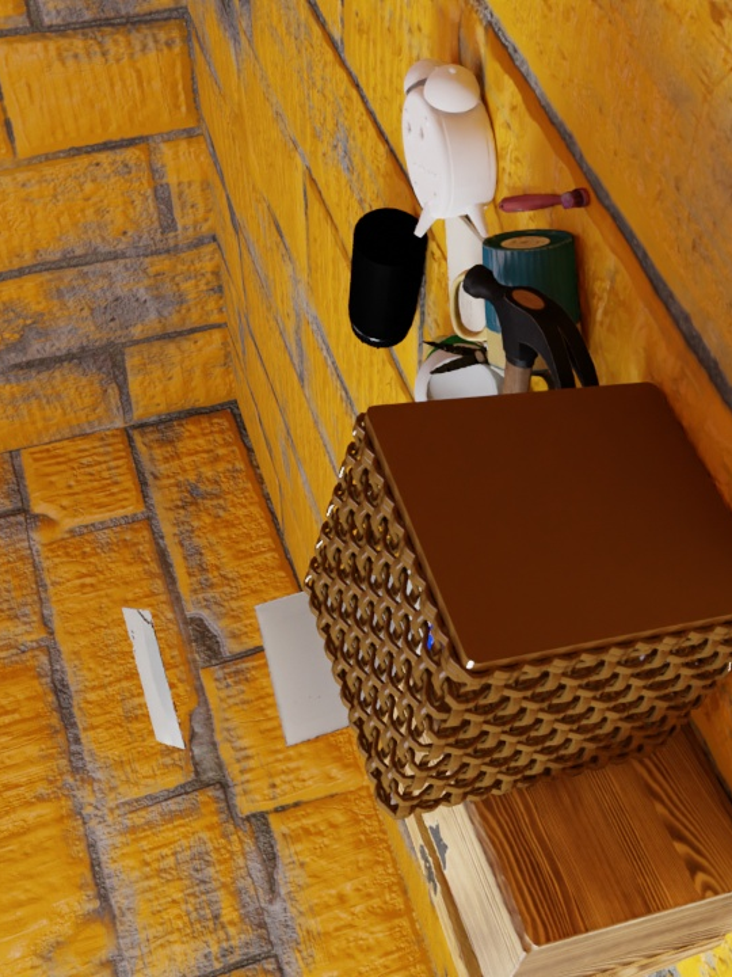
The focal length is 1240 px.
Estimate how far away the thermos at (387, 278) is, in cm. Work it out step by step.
Edge pixels: (394, 208), (379, 348)
True size across the view ~ 17.4 cm
Size in pixels = sqrt((394 - 379)**2 + (348 - 208)**2) = 141 px
Distance from the camera = focal length * true size / size in pixels = 1240 * 17.4 / 141 = 153.0 cm
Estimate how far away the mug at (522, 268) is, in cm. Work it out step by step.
Edge pixels: (501, 233), (501, 331)
True size across the view ~ 8.4 cm
Size in pixels = 331 - 233 = 98 px
Distance from the camera = focal length * true size / size in pixels = 1240 * 8.4 / 98 = 106.3 cm
